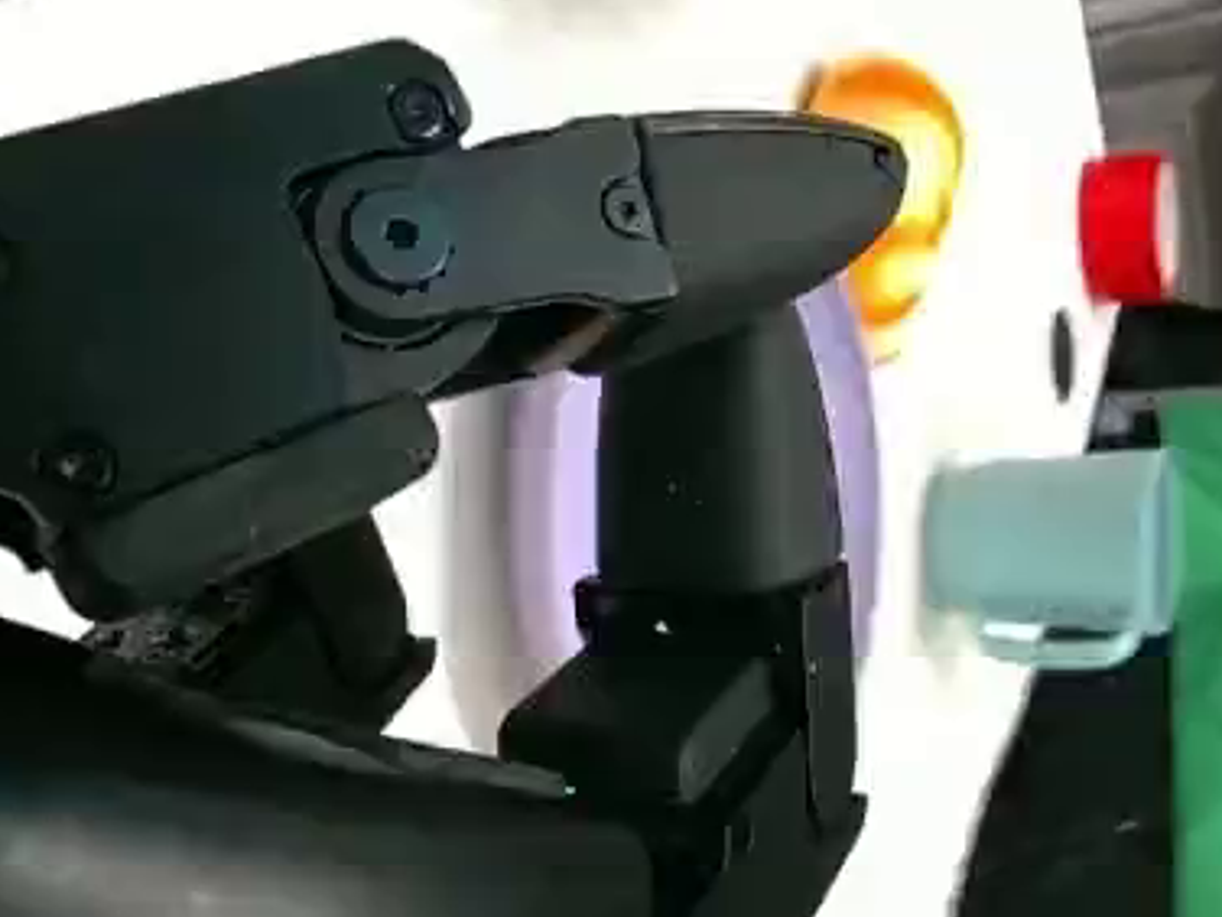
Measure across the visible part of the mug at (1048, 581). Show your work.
Real size ≈ 8.8 cm
Endpoints: (1048, 460), (1048, 668)
Size in the image = 668 − 460 = 208 px
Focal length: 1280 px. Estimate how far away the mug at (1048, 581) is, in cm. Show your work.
Distance from the camera = focal length × real size / size in the image = 1280 × 8.8 / 208 = 54.2 cm
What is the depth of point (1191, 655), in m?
1.020
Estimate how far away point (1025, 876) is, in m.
0.927
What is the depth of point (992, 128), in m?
0.643
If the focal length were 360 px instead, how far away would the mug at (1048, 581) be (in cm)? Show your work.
Distance from the camera = focal length × real size / size in the image = 360 × 8.8 / 208 = 15.2 cm
